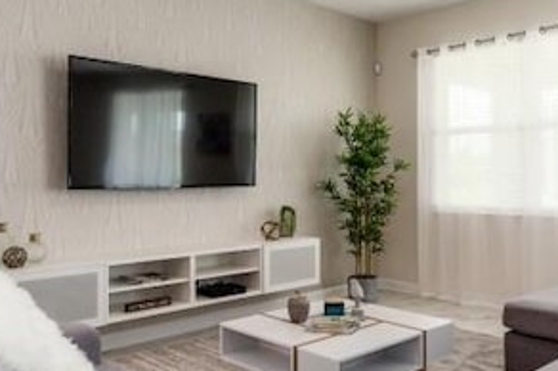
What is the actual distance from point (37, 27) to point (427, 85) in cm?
303

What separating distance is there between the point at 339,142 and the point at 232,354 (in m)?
2.66

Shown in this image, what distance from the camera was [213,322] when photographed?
13.8 feet

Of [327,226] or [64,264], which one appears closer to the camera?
[64,264]

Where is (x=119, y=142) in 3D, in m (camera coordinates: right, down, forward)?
(-0.97, -0.27, 3.66)

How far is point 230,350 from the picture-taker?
2849mm

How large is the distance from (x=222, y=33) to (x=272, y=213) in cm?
144

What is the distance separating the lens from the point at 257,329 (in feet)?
8.82

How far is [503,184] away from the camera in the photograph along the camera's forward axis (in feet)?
14.3

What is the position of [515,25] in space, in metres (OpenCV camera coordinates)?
(1.85, -1.25, 4.24)

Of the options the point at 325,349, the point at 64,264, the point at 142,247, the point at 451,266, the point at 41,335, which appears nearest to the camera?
the point at 41,335

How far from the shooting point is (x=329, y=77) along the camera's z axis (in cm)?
500

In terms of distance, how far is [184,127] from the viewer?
3.96 m

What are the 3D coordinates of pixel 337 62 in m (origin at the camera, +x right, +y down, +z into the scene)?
(0.54, -1.11, 5.05)

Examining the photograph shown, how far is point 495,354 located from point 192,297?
1.92 m

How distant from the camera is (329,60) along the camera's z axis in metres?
5.00

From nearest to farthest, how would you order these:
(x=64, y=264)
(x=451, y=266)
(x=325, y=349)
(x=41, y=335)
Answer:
1. (x=41, y=335)
2. (x=325, y=349)
3. (x=64, y=264)
4. (x=451, y=266)

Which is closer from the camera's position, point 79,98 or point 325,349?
point 325,349

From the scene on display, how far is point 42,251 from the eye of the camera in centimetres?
339

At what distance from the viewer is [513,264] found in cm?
431

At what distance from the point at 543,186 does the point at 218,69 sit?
2578 millimetres

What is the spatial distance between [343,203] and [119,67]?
217 cm

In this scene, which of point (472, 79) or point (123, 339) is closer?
point (123, 339)
